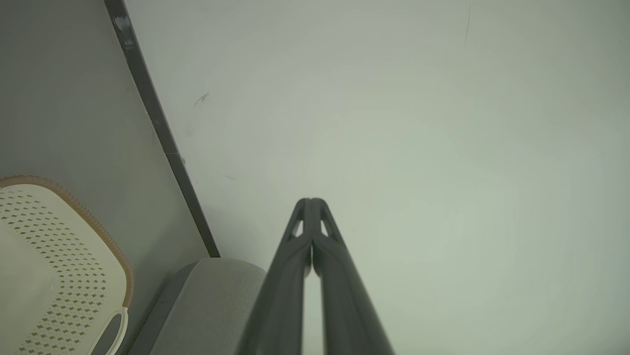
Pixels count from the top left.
Which one's further back, the spot at <440, 309> or the spot at <85, 127>?
the spot at <440, 309>

Distance from the spot at <225, 31> to the spot at <55, 43> (inches)? A rough figure will do.
14 inches

Is the spot at <294, 179> farther from the camera than the spot at <55, 43>?
yes

Give me the range from the camera to the spot at <225, 31>. Measure in inches. A rough figure will do.
24 inches

Using depth, how far is the spot at <96, 172> from the spot at <294, 179> (inches)? A rough figure will do.
21 inches

Which is at a greater distance from the camera, the spot at <96, 172> or the spot at <527, 117>?
the spot at <527, 117>

The spot at <85, 127> is how far from the spot at <527, 117> (inches)? A rough figure will do.
48 inches

